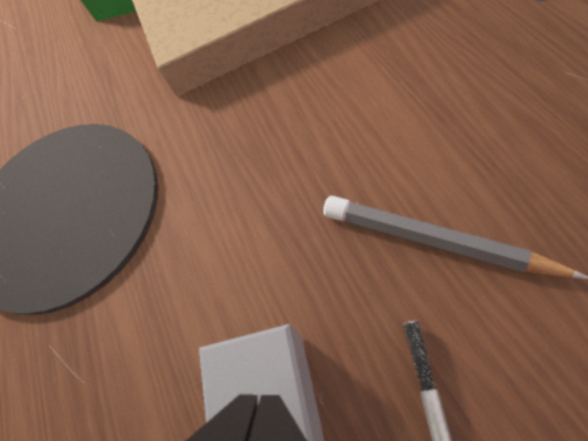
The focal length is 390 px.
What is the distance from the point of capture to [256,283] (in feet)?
0.527

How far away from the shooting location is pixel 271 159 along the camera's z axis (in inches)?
7.31

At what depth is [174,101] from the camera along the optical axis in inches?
8.46

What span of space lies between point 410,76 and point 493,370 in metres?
0.135

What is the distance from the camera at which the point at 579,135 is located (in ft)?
0.526

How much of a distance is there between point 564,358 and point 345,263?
8.0 cm

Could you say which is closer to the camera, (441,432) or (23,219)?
(441,432)

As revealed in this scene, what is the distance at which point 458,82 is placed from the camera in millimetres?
184

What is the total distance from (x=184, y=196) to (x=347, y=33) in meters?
0.122

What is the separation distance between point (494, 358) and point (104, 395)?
0.146 meters

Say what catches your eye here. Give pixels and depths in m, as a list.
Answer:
- bolt (432,404): 0.123 m
- block (263,374): 0.120 m
- box (244,14): 0.201 m
- pencil (445,238): 0.144 m
- coaster (60,219): 0.190 m

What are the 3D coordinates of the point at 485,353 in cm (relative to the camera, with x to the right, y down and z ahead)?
(6.6, 4.6, 13.3)

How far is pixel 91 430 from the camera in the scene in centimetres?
14.8

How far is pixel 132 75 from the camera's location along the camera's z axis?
0.231m

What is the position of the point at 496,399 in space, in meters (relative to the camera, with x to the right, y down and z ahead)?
(0.066, 0.059, 0.127)

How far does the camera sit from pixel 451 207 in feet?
0.518
